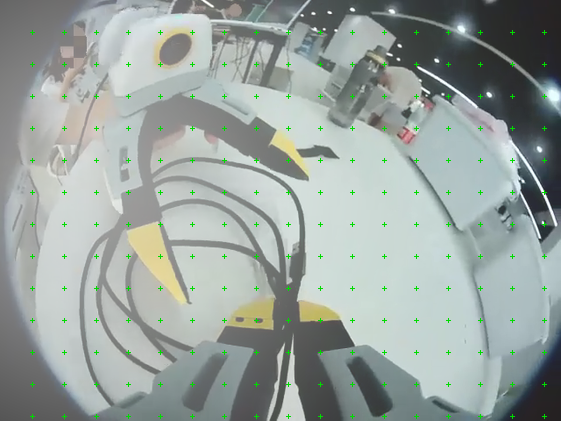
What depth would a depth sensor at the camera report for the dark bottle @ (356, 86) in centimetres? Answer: Roughly 35.1cm.
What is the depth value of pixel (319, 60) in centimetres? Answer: Roughly 359.7cm.
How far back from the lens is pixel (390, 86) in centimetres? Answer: Roughly 184.6cm.
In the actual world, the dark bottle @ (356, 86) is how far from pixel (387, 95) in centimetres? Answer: Roughly 126.4cm.
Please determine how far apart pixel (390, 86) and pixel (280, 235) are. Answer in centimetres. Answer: Roughly 276.0cm.
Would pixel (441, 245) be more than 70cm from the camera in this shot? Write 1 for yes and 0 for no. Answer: 0
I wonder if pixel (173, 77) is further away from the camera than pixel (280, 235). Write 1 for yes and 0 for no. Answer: 0
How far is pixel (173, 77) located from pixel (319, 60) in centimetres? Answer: Roughly 524.0cm.
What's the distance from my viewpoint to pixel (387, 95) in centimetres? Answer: Roughly 118.9cm.
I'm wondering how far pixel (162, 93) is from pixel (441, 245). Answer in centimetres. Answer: Roughly 49.9cm.
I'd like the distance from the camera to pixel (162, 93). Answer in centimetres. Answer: Roughly 8.5cm.
